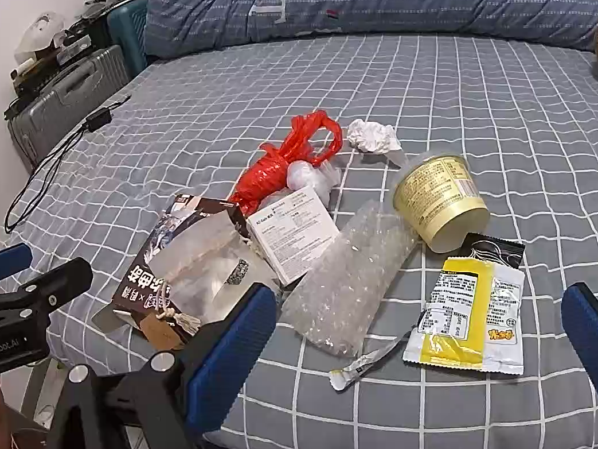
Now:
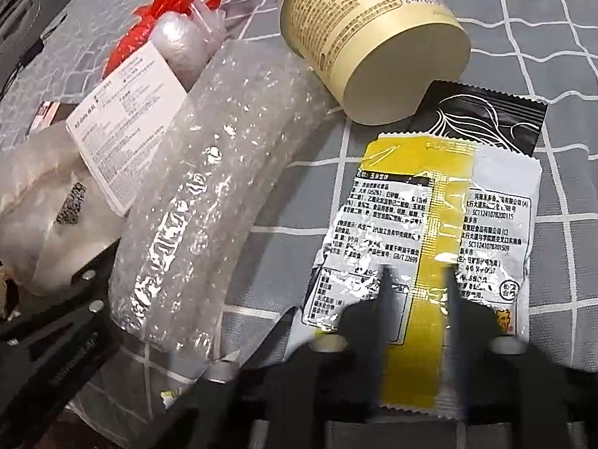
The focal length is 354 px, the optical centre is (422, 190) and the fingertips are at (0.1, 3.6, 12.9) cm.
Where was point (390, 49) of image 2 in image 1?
[455, 219]
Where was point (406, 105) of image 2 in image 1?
[456, 244]
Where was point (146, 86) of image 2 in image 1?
[309, 212]
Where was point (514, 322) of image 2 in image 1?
[510, 337]
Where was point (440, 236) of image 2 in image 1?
[477, 301]
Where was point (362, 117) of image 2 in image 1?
[437, 249]
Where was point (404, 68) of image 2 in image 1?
[459, 227]
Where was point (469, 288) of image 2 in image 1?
[493, 320]
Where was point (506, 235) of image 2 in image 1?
[509, 299]
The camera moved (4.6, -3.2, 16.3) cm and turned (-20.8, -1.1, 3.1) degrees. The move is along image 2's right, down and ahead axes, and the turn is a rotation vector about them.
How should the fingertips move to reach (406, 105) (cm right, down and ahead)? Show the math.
Same point in image 1: (456, 244)
Lens distortion: small
Without the rotation = (456, 244) rotated by (20.8, 1.1, -3.1) degrees = (463, 112)
Shift in x = 463 − 406 = 57 px
Pixels from centre = 463 − 422 = 41 px
Depth = (focal length × move right − pixels from centre × move ahead) / shift = (354 × 4.6 − 41 × 16.3) / 57 = (1628.4 − 668.3) / 57 = 960.1 / 57 = 16.8 cm
Right of the camera = (x − centre x) × depth / focal length = (406 − 422) × 16.8 / 354 = -0.8 cm
Down from the camera = (y − centre y) × depth / focal length = (105 − 190) × 16.8 / 354 = -4.0 cm
Offset = (right, down, depth) − fingertips = (-0.8, -4.0, 16.8) − (0.1, 3.6, 12.9) = (-0.9, -7.6, 3.9) cm
Between the fingers? no
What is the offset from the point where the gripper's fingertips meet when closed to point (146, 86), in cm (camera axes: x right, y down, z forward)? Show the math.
Same point in image 1: (309, 212)
Lens distortion: too large to triangulate
Depth by eye ≈ 13.8 cm
Right of the camera ≈ -14.5 cm
Down from the camera ≈ -5.4 cm
Offset = (right, down, depth) − fingertips = (-14.5, -5.4, 13.8) − (0.1, 3.6, 12.9) = (-14.6, -9.0, 0.9) cm
Between the fingers? no
